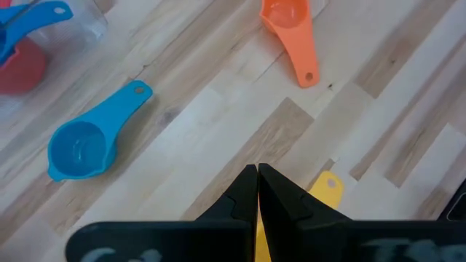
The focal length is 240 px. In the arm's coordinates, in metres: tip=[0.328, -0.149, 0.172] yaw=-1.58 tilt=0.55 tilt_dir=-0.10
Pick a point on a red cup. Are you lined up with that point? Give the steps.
Red cup: pixel (20, 65)
Spot straight below the gripper: (236, 179)
Gap right in the image ~ -0.247 m
Gap up in the image ~ 0.128 m
Image right, in the arm's axes = (cos(yaw), sin(yaw)) = (cos(-1.58), sin(-1.58)) = (-0.009, -1.000)
Image up, in the arm's axes = (-sin(yaw), cos(yaw)) = (1.000, -0.009)
Move = gap right * image right + gap up * image up = -0.247 * (-0.009, -1.000) + 0.128 * (1.000, -0.009) = (0.130, 0.246) m
Goal = tip + move = (0.328, -0.149) + (0.130, 0.246) = (0.458, 0.097) m
Distance to move = sqrt(0.130**2 + 0.246**2) = 0.278 m
Lined up (within 0.02 m)? 0.278 >= 0.02, so no
